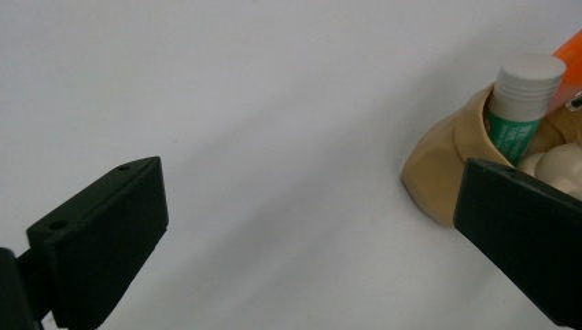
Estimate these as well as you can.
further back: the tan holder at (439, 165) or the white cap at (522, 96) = tan holder
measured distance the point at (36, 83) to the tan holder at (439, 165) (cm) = 28.5
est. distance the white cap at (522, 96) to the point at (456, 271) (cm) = 12.3
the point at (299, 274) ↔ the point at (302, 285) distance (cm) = 0.7
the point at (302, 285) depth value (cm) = 19.0
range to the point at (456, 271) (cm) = 20.6
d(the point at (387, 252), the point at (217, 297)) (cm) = 11.5
